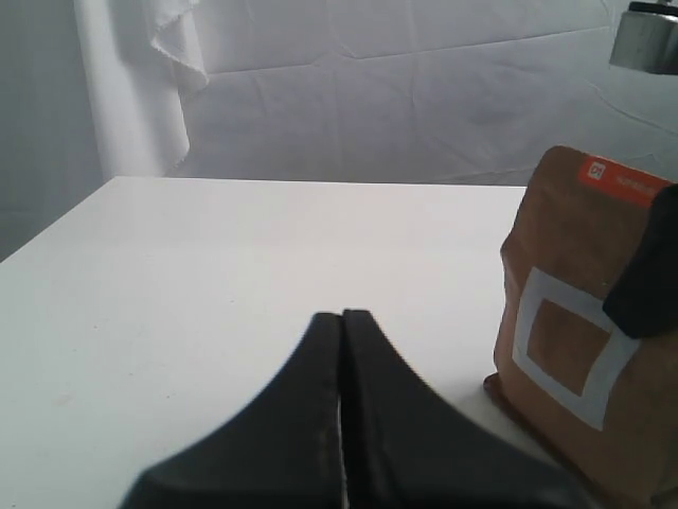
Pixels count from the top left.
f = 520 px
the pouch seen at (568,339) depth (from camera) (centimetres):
27.2
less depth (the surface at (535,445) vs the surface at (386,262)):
surface at (535,445)
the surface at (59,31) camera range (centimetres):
81.9
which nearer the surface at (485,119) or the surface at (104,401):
surface at (104,401)
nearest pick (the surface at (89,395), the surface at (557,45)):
surface at (89,395)
